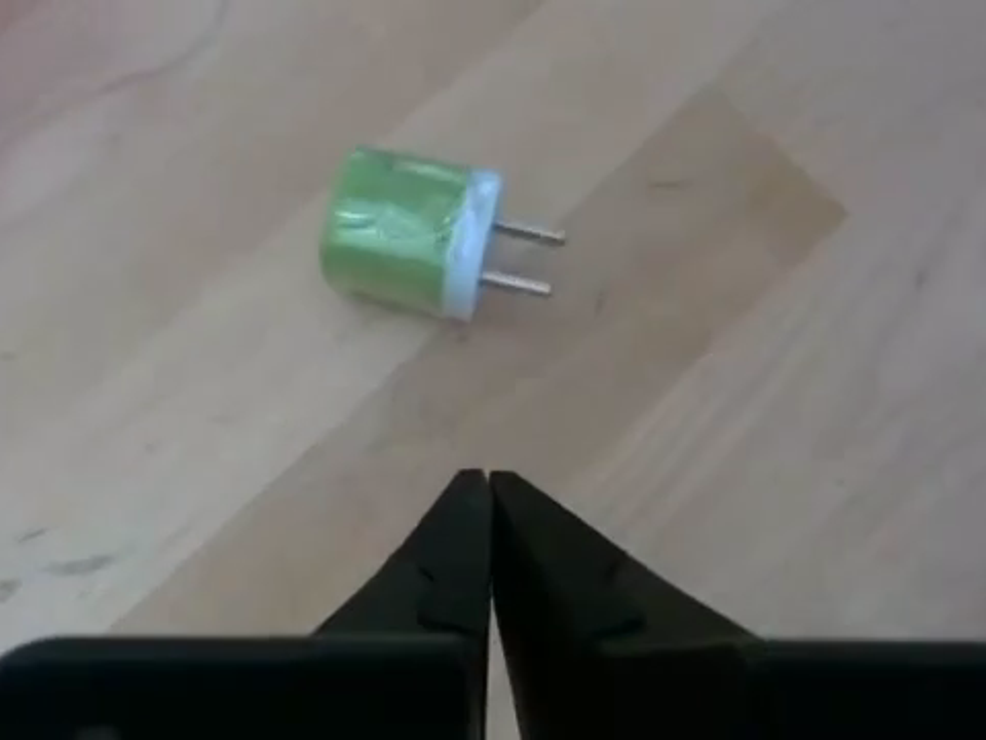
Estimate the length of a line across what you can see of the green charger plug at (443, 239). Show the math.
Actual size ≈ 3.2 cm
Edge pixels: (428, 315), (458, 164)
Size in the image = sqrt((458 - 428)^2 + (315 - 164)^2) = 154 px
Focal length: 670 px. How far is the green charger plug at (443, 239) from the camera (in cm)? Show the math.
Distance from the camera = focal length * actual size / size in the image = 670 * 3.2 / 154 = 13.9 cm
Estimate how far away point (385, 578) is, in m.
0.070
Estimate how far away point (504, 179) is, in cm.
16.2
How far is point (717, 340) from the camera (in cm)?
15.4
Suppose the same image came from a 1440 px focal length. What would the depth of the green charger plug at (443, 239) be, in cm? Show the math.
Distance from the camera = focal length * actual size / size in the image = 1440 * 3.2 / 154 = 29.9 cm
